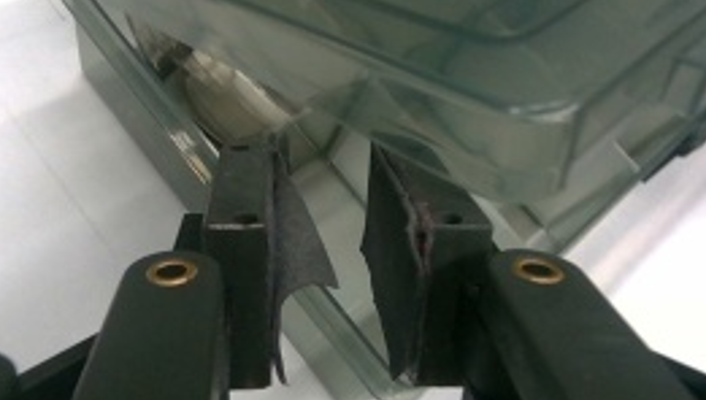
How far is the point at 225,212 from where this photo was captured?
0.086 m

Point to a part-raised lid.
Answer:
[477, 20]

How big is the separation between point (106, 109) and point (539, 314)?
0.142 meters

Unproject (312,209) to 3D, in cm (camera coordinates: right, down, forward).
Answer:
(-1.3, 0.3, 17.5)

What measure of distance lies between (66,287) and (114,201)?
2.7 cm

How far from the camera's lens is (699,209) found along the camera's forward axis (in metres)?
0.236

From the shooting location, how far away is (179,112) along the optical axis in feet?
0.387

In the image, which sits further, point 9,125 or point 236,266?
point 9,125

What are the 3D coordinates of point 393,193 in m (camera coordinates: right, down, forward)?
(0.006, -0.001, 0.098)

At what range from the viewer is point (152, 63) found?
122 mm

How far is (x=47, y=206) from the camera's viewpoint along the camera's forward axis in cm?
15.0

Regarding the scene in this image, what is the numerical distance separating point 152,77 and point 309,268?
0.173 ft

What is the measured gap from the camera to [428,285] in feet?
0.281

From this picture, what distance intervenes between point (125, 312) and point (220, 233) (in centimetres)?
1.8

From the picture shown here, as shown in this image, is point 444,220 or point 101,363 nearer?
point 101,363

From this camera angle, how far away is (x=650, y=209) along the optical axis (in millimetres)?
227

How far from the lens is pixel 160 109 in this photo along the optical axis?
0.400 feet

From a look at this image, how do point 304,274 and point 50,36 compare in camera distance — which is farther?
point 50,36
